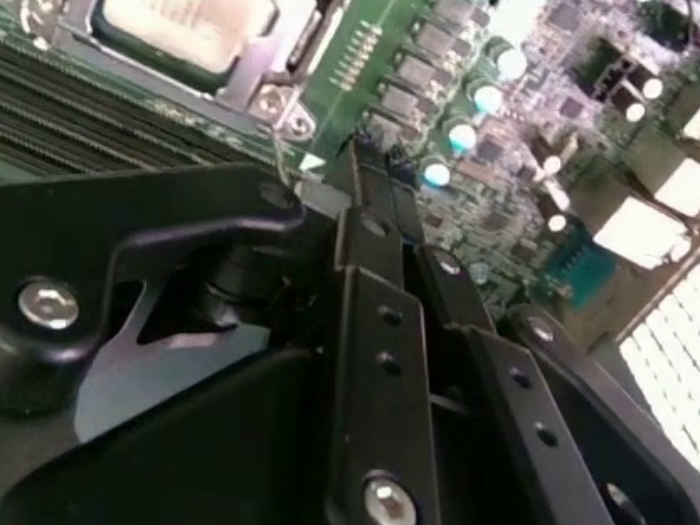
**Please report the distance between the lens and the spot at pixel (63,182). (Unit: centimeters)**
The camera is 8.8 cm from the spot at pixel (63,182).

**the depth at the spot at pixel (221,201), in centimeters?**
Looks like 10.2 cm.

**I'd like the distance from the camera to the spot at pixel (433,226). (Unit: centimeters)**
23.2 cm.

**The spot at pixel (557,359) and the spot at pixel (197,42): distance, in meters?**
That's roughly 0.132 m.

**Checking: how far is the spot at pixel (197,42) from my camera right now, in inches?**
Approximately 7.3 in.

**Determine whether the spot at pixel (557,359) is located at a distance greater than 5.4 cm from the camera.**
yep

